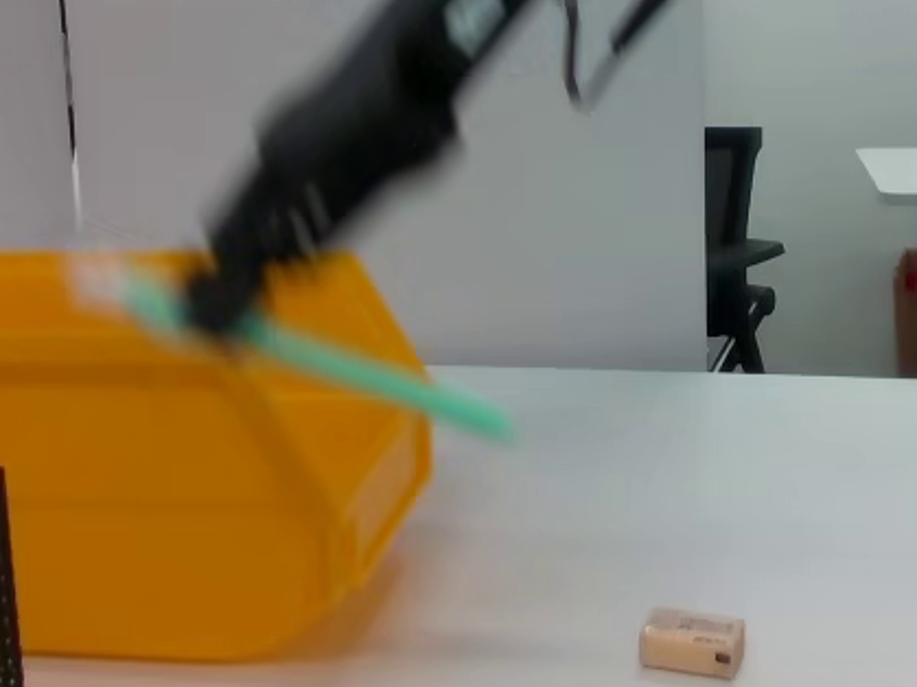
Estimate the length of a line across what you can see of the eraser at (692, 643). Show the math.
Physical size: about 3.4 cm
Endpoints: (639, 636), (743, 651)
Size in the image = sqrt((743 - 639)^2 + (651 - 636)^2) = 105 px
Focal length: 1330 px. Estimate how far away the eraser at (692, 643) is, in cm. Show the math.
Distance = focal length * physical size / size in the image = 1330 * 3.4 / 105 = 43.1 cm
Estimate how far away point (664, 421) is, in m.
0.703
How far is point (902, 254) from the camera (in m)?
2.601
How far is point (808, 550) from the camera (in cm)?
53.9
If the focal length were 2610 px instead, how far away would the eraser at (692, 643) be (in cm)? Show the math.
Distance = focal length * physical size / size in the image = 2610 * 3.4 / 105 = 84.5 cm
